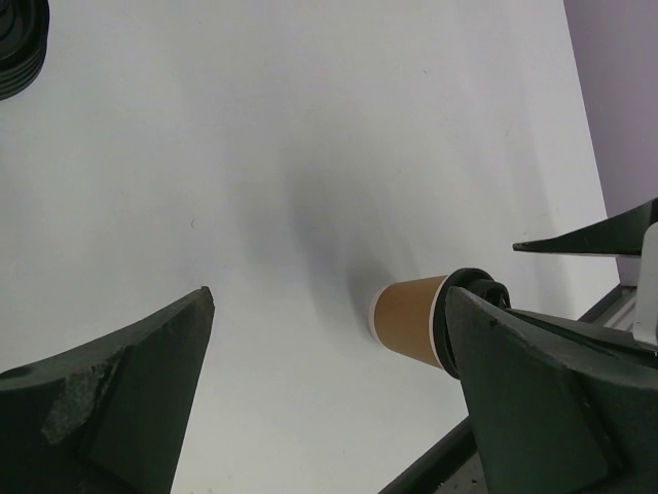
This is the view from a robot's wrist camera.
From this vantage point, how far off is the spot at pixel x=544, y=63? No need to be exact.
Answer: The depth at the spot at pixel x=544, y=63 is 608 millimeters.
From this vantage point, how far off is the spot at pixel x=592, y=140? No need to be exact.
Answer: The depth at the spot at pixel x=592, y=140 is 747 millimeters.
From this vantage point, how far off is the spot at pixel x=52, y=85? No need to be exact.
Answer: The depth at the spot at pixel x=52, y=85 is 248 millimeters.
